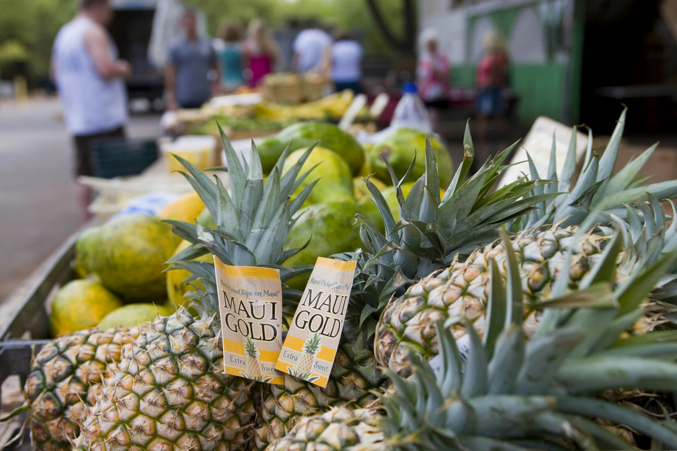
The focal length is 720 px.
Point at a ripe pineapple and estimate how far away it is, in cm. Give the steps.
Pixel: (474, 289)
Edges: (376, 340), (606, 237)
Apparent size = sqrt((606 - 376)**2 + (340 - 237)**2) = 252 px
Actual size ~ 17.0 cm
Depth = focal length * actual size / apparent size = 720 * 17.0 / 252 = 48.6 cm
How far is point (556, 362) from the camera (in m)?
0.417
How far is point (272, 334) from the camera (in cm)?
56.2
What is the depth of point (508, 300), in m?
0.438
